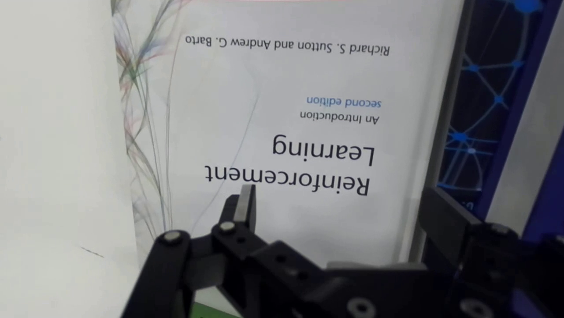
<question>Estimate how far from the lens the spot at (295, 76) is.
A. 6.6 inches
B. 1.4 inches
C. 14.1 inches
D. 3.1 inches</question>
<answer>A</answer>
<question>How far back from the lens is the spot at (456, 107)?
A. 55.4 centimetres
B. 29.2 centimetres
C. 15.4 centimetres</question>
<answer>C</answer>
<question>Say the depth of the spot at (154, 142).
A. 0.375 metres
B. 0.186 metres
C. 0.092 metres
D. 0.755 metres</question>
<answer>B</answer>
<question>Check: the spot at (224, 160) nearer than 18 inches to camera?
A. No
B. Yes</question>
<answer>B</answer>
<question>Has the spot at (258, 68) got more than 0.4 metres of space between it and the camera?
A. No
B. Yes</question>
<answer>A</answer>
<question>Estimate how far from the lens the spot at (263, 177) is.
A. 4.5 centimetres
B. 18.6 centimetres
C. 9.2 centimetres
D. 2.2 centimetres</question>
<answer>B</answer>
